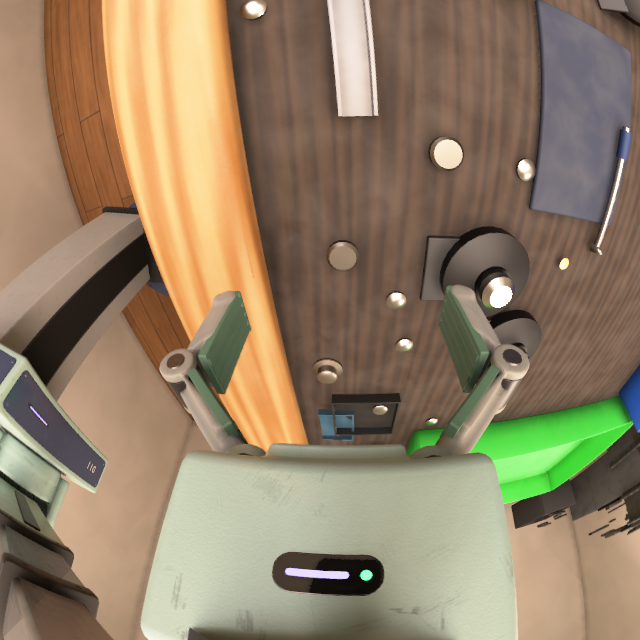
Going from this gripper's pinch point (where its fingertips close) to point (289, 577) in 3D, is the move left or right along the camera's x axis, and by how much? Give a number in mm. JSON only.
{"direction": "left", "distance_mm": 16}

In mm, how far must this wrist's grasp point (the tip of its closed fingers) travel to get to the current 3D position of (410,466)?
93

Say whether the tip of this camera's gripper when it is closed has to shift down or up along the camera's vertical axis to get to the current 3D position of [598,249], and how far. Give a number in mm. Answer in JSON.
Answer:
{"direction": "up", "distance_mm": 81}

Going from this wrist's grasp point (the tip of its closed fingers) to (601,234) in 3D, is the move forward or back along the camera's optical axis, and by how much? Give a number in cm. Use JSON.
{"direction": "forward", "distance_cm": 8.0}

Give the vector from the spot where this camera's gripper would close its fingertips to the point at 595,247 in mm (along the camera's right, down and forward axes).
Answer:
(330, -84, 94)

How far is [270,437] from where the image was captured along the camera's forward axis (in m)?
0.474

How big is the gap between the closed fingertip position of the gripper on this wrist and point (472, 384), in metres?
0.068

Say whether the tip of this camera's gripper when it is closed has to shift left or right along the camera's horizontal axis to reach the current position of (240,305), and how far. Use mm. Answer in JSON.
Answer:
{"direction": "left", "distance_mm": 49}

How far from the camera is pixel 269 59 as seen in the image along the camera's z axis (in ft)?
0.568

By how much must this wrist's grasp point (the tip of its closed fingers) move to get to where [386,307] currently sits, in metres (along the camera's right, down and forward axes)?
(0.068, -0.009, 0.200)

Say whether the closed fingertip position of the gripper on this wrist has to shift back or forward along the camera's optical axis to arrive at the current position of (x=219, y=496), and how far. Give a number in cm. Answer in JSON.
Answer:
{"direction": "back", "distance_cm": 8.8}

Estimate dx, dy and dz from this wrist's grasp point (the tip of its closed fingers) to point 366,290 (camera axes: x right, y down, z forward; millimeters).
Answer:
(42, -27, 187)

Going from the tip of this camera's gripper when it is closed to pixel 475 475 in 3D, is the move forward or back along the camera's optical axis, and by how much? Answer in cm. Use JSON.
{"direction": "back", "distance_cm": 9.0}

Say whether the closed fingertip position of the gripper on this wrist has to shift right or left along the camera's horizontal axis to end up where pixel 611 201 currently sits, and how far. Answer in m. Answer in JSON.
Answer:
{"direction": "right", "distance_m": 0.329}

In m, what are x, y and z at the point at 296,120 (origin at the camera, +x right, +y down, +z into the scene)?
(-0.021, -0.177, 0.211)

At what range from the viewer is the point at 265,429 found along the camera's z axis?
1.496ft

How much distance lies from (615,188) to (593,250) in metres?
0.087

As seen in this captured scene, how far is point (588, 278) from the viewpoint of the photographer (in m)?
0.273
